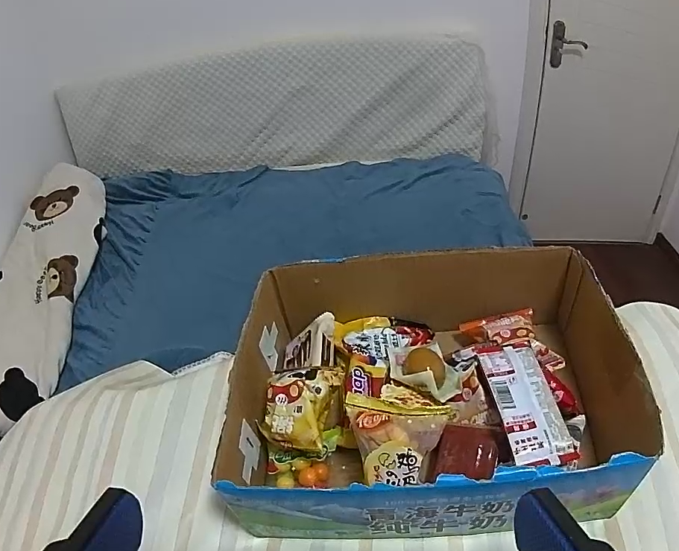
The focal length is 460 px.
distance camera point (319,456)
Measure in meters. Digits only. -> 0.37
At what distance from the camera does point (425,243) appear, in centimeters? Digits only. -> 117
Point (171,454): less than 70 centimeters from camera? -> yes
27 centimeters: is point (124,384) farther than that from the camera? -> yes
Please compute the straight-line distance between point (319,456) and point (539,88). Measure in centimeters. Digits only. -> 161
